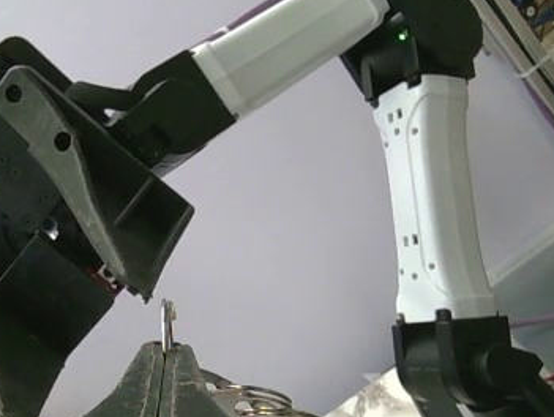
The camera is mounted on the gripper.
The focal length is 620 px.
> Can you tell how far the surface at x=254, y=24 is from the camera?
43.8 cm
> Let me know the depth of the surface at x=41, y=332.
28.7 cm
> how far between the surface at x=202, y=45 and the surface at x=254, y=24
4.4 cm
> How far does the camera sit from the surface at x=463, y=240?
50.3 cm
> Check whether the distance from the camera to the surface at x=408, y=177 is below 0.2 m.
no
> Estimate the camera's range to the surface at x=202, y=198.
78.3 cm
